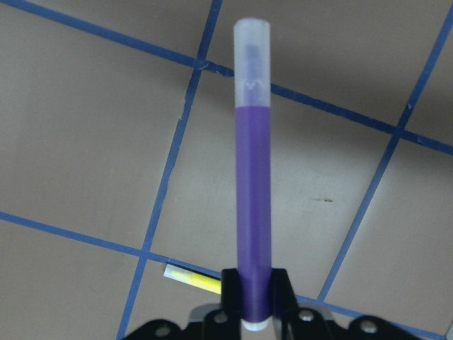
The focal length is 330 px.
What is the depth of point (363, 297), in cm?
43.4
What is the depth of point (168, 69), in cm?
34.9
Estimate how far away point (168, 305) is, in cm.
42.9
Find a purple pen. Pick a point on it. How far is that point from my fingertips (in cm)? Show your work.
Where the fingertips would meet: pixel (253, 288), depth ≈ 16.0 cm
Purple pen: pixel (252, 53), depth ≈ 14.1 cm
Ahead = object depth - fingertip depth = 14.1 - 16.0 = -1.9 cm
Right of the fingertips ≈ -0.2 cm
Down from the fingertips ≈ -10.8 cm
Straight-line distance = √(ahead² + right² + down²) = √((-1.9)² + (-0.2)² + (-10.8)²) = 11.0 cm
